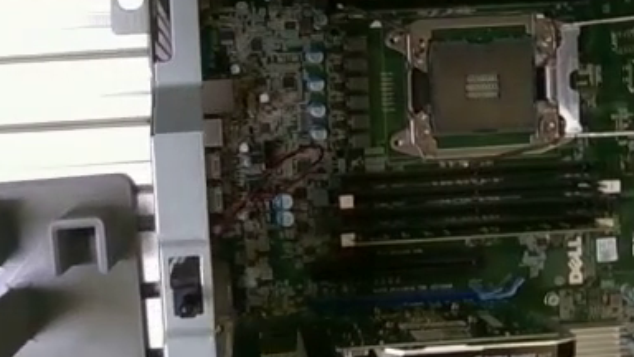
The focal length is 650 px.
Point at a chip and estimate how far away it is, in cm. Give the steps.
Position in the image: (484, 90)
Opposite edges: (429, 88), (535, 86)
Apparent size = √((535 - 429)² + (88 - 86)²) = 106 px
True size ≈ 5.8 cm
Depth = focal length · true size / apparent size = 650 · 5.8 / 106 = 35.6 cm
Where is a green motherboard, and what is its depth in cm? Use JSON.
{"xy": [473, 119], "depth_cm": 35.6}
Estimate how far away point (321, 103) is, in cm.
35.0
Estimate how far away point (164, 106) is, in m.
0.216
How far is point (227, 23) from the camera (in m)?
0.354
